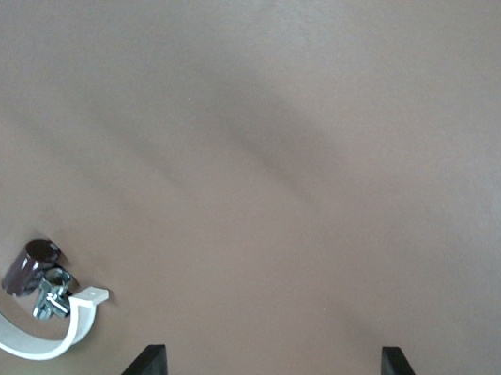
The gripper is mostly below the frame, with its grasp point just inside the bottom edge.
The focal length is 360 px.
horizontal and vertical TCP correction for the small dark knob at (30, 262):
9.4 inches left / 0.6 inches up
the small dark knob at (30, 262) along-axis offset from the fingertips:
6.9 inches
